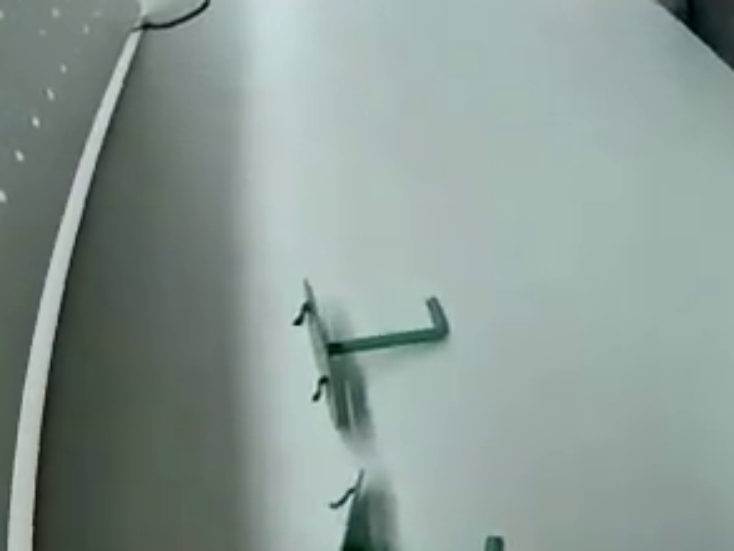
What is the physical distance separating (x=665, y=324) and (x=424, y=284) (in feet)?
0.267

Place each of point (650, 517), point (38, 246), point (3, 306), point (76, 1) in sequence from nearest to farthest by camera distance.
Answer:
point (650, 517)
point (3, 306)
point (38, 246)
point (76, 1)

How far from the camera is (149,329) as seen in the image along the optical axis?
182 mm

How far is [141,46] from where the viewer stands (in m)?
0.340

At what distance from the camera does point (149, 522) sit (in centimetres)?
13.9

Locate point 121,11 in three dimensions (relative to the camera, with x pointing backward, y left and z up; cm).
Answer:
(-32.6, 17.6, 20.0)

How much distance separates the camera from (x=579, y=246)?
174mm

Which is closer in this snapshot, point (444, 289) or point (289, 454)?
point (289, 454)

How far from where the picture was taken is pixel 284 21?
31.2cm

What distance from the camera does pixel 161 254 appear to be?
20.4 cm

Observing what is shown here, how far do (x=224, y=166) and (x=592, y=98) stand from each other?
17.1cm

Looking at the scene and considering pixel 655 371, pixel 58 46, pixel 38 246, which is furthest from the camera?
pixel 58 46

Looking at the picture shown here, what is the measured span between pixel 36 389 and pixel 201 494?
8.6 centimetres

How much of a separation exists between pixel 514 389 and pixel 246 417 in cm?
8.2

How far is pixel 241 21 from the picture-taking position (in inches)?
12.79

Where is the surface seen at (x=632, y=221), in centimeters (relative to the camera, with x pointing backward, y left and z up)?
(-17.7, -9.7, 2.2)

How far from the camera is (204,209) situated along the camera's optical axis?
0.215 meters

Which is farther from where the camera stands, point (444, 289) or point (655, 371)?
point (444, 289)

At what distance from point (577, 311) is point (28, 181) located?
0.732ft

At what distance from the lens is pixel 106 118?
0.916 feet

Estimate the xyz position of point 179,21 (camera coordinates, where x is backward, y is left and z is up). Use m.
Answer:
(-0.352, 0.139, 0.197)

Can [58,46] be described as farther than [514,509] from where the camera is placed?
Yes

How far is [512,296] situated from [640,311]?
4.3 centimetres
